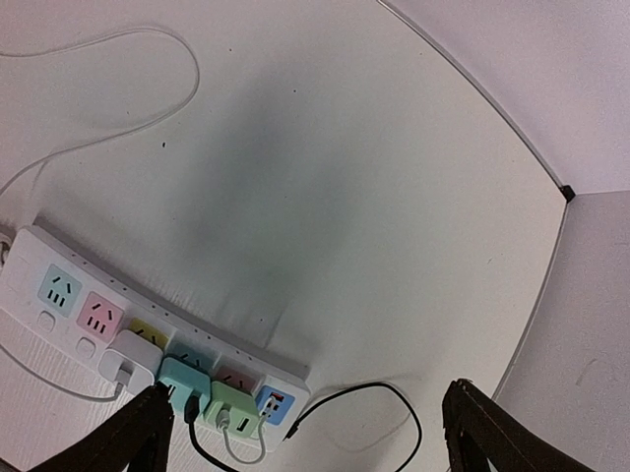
How far is the teal adapter @ x=189, y=383 from the end effector fingertips? Report lengths in cm. Roughly is fine. Leave out the unit.
Answer:
16
would 4 cm of forward travel leave the gripper short of the white plug @ x=130, y=363
Answer:
Yes.
If you want to line up with the white plug @ x=130, y=363, is it a left or a right move?
Answer:
left
